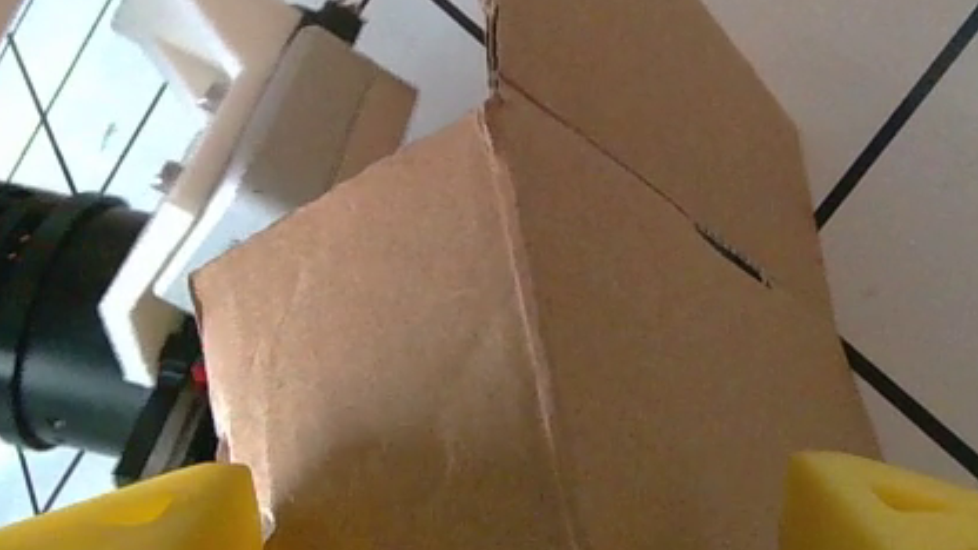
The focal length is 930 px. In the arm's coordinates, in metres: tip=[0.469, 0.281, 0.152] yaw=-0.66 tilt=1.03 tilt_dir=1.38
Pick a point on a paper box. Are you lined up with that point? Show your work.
Paper box: pixel (525, 372)
Going straight down, the gripper lands at: (516, 507)
Gap right in the image ~ 0.011 m
Gap up in the image ~ 0.010 m
Image right, in the arm's axes = (cos(yaw), sin(yaw)) = (cos(-0.66), sin(-0.66)) = (0.790, -0.613)
Image up, in the arm's axes = (-sin(yaw), cos(yaw)) = (0.613, 0.790)
Move = gap right * image right + gap up * image up = 0.011 * (0.790, -0.613) + 0.010 * (0.613, 0.790) = (0.015, 0.001) m
Target = tip + move = (0.469, 0.281) + (0.015, 0.001) = (0.484, 0.282) m
Length of the move = sqrt(0.015**2 + 0.001**2) = 0.015 m
Lined up (within 0.02 m)? 0.015 < 0.02, so yes
